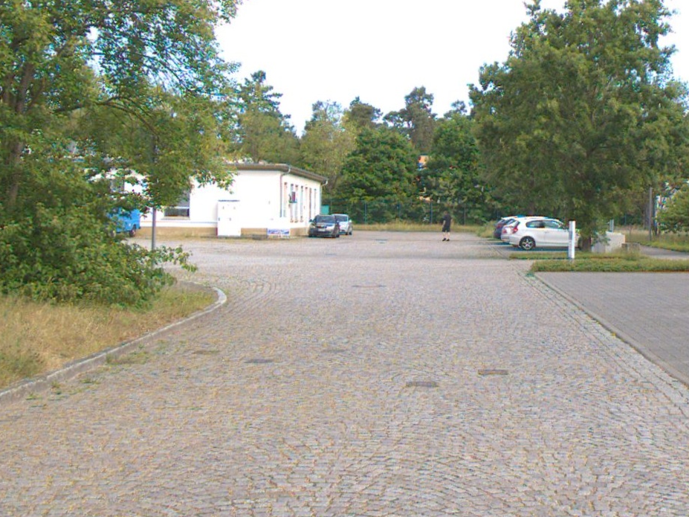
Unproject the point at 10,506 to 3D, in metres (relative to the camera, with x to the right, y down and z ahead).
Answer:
(-1.80, 1.29, 6.82)

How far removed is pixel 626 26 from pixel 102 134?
27.5 m

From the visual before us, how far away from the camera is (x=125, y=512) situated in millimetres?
6676

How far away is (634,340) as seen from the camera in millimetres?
15662

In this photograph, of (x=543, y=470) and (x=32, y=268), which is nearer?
(x=543, y=470)

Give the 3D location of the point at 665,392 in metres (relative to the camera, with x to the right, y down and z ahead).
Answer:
(3.02, 1.21, 11.10)

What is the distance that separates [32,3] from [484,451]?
9.11 m

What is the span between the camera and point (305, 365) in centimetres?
1295

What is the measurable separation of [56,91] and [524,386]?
371 inches

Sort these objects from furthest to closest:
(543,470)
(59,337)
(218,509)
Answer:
1. (59,337)
2. (543,470)
3. (218,509)

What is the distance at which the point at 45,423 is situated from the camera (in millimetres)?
9651

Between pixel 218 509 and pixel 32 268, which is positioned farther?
pixel 32 268

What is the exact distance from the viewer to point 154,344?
15383 millimetres

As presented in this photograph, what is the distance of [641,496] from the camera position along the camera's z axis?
22.4ft

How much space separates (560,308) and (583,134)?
22.8m

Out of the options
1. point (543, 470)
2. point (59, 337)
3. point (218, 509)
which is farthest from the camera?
point (59, 337)

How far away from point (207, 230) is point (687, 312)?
5575 centimetres

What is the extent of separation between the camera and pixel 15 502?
23.0ft

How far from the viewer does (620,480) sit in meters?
7.26

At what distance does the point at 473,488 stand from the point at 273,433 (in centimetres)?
230

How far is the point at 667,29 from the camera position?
4324 centimetres

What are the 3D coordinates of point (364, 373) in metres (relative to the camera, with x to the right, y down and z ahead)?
(0.21, 1.11, 12.35)

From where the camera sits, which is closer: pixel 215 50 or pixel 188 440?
pixel 188 440
